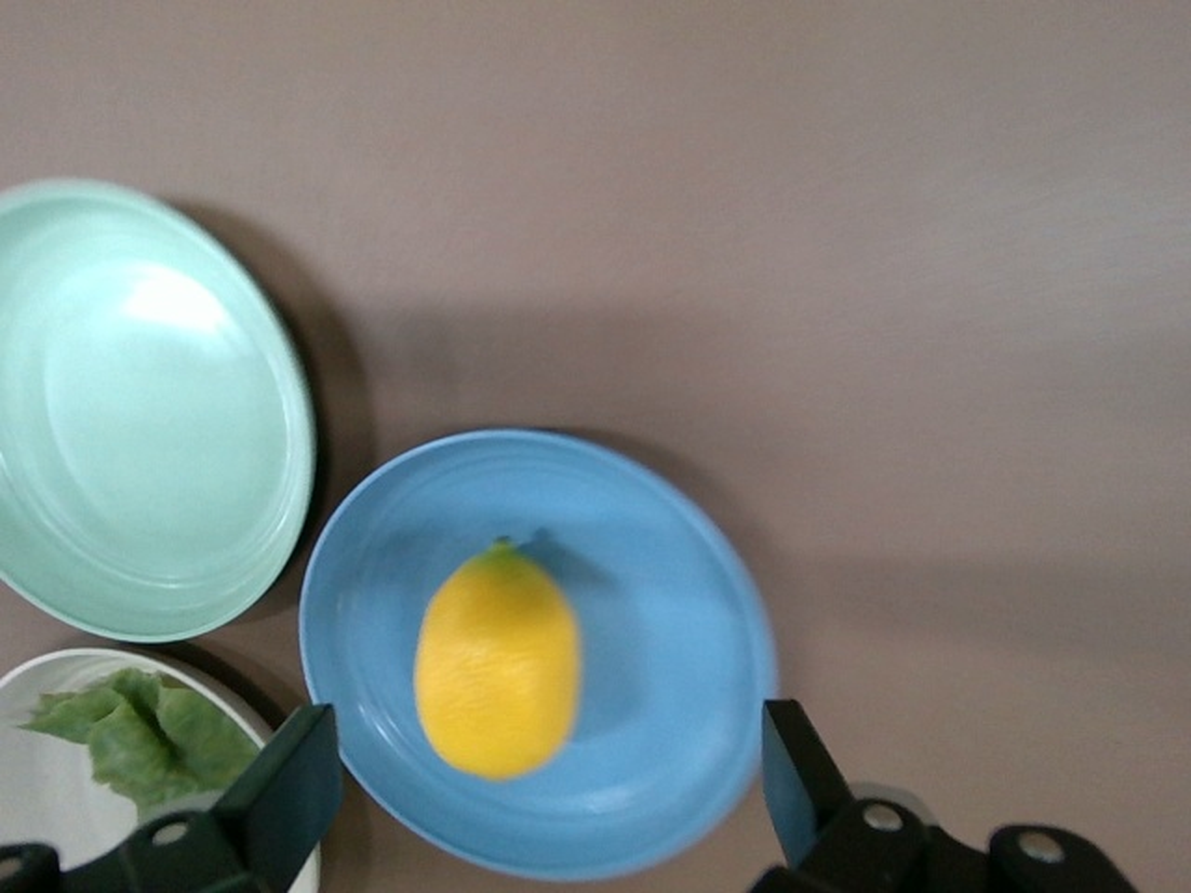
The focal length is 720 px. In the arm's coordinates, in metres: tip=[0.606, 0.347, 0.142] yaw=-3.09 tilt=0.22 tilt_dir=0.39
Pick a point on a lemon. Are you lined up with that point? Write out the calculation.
Lemon: at (495, 661)
Where the gripper would land: (635, 541)
Gap right in the image ≈ -0.044 m
Gap up in the image ≈ -0.033 m
Image right, in the arm's axes = (cos(yaw), sin(yaw)) = (cos(-3.09), sin(-3.09)) = (-0.999, -0.052)
Image up, in the arm's axes = (-sin(yaw), cos(yaw)) = (0.052, -0.999)
Move = gap right * image right + gap up * image up = -0.044 * (-0.999, -0.052) + (-0.033) * (0.052, -0.999) = (0.042, 0.035) m
Target = tip + move = (0.606, 0.347) + (0.042, 0.035) = (0.648, 0.382) m
Length of the move = sqrt(0.042^2 + 0.035^2) = 0.055 m
Lined up (within 0.02 m)? 0.055 >= 0.02, so no
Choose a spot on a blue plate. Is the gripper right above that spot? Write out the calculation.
Blue plate: at (652, 557)
Where the gripper would land: (635, 541)
Gap right in the image ≈ 0.007 m
Gap up in the image ≈ -0.006 m
Image right, in the arm's axes = (cos(yaw), sin(yaw)) = (cos(-3.09), sin(-3.09)) = (-0.999, -0.052)
Image up, in the arm's axes = (-sin(yaw), cos(yaw)) = (0.052, -0.999)
Move = gap right * image right + gap up * image up = 0.007 * (-0.999, -0.052) + (-0.006) * (0.052, -0.999) = (-0.007, 0.006) m
Target = tip + move = (0.606, 0.347) + (-0.007, 0.006) = (0.599, 0.353) m
Length of the move = sqrt((-0.007)^2 + 0.006^2) = 0.009 m
Lined up (within 0.02 m)? 0.009 < 0.02, so yes
